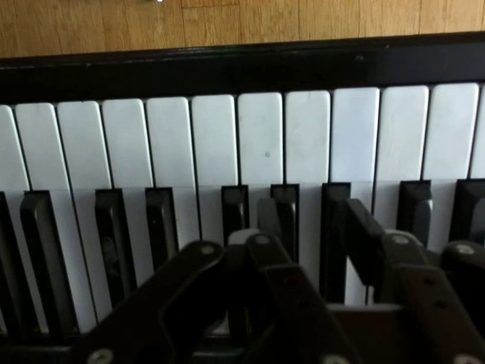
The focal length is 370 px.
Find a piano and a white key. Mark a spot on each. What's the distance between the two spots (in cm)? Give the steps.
Piano: at (101, 158), depth ≈ 20.1 cm
White key: at (36, 114), depth ≈ 19.6 cm
Offset across the image ≈ 4.0 cm
Depth offset = 20.1 − 19.6 = 0.5 cm
Distance = √(offset across the image² + depth offset²) = √(4.0² + 0.5²) = 4.0 cm
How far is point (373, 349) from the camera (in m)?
0.08
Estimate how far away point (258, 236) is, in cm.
12.8
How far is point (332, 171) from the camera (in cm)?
19.4
